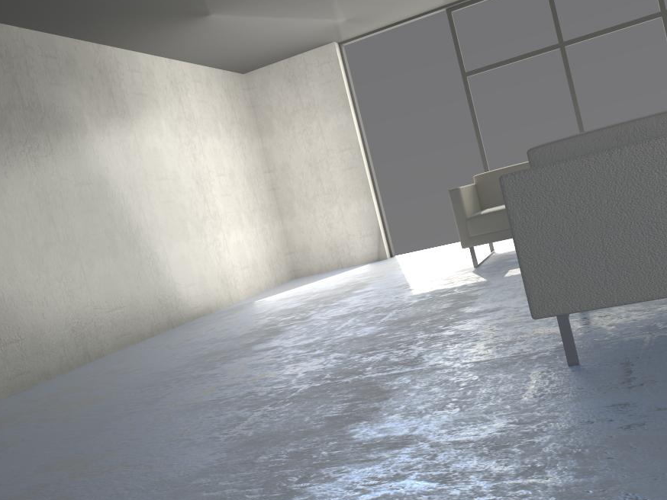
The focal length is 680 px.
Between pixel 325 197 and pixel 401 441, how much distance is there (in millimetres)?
6192

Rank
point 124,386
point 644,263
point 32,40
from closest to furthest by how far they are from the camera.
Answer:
point 644,263
point 124,386
point 32,40

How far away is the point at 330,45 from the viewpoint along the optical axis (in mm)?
7531

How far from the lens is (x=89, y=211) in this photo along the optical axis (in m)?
5.25

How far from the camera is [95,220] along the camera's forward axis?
5280 mm

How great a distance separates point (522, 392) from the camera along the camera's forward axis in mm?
1855

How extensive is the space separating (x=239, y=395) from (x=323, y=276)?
4.78 metres

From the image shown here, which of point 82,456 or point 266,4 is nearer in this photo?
point 82,456

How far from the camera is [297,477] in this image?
1.65 metres

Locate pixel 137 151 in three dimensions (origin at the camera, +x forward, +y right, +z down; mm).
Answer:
(5923, -1704, -861)

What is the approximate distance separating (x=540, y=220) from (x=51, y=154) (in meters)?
4.12

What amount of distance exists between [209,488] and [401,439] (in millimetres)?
503

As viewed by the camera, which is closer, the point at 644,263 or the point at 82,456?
the point at 644,263

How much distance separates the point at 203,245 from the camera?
21.4 feet

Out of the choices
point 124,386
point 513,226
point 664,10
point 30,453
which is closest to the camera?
point 513,226

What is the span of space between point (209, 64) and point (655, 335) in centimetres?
606

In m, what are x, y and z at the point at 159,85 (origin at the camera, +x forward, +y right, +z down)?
(6.42, -1.64, -1.56)

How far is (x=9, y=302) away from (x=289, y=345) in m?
2.07

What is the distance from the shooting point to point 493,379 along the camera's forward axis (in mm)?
2036

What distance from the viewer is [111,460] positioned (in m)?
2.22

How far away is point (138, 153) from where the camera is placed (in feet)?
19.4

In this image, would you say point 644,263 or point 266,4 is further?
point 266,4

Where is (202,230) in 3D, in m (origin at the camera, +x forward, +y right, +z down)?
(6.56, -1.26, -0.19)
